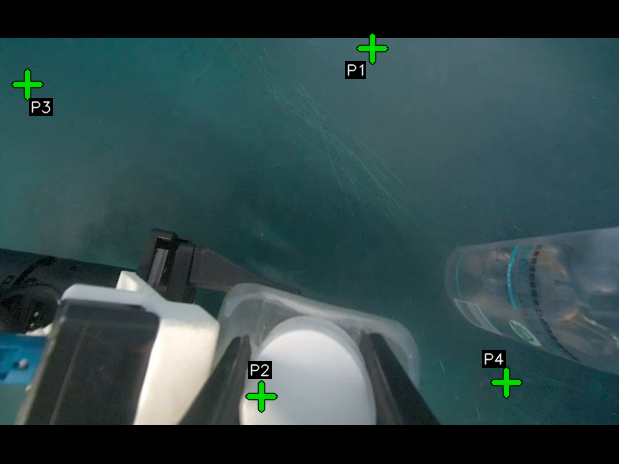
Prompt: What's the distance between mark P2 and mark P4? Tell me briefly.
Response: Around 25.5 centimetres, point to point.

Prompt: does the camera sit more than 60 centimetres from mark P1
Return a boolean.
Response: false

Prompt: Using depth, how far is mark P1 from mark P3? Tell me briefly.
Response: About 40.3 centimetres, straight-line.

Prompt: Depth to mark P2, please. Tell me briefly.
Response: Approximately 8.0 centimetres.

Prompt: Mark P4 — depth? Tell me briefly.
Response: Maybe 24.8 centimetres.

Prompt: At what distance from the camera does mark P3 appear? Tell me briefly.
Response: 28.1 centimetres.

